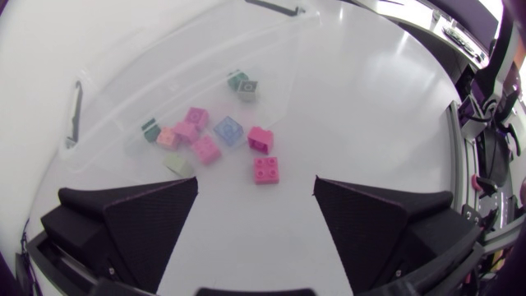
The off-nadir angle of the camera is 28°.
